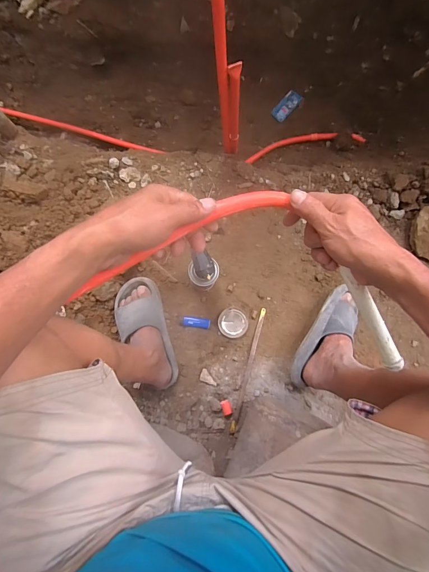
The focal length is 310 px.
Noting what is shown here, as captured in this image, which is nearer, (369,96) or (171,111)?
(369,96)

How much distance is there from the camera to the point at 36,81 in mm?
1161

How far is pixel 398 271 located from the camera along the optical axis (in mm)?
296

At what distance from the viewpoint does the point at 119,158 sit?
87.5 cm

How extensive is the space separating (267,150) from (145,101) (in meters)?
0.501

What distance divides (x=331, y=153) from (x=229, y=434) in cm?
95.4

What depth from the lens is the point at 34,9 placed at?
107.0 centimetres

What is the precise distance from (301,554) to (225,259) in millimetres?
606

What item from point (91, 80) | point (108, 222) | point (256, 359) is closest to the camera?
point (108, 222)

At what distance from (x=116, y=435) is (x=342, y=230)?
1.250 feet

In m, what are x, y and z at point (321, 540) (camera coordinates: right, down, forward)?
(0.122, 0.288, 0.371)

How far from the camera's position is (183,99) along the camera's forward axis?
1142mm

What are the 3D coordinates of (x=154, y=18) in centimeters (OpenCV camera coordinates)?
(-20.3, -91.5, 102.2)

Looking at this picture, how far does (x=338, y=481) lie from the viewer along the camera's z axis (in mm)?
380

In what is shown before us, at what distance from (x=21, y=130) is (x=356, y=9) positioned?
1.105 meters

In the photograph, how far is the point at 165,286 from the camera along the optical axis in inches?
32.60

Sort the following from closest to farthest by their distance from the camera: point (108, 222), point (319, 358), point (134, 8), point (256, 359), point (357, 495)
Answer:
1. point (108, 222)
2. point (357, 495)
3. point (319, 358)
4. point (256, 359)
5. point (134, 8)

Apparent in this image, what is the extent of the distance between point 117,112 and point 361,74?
880 mm

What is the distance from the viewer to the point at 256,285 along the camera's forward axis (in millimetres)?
831

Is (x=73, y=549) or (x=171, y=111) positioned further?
(x=171, y=111)

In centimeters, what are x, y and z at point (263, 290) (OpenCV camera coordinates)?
(13.3, 0.9, 83.0)

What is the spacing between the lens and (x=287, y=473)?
0.439m

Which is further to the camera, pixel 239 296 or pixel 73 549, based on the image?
pixel 239 296
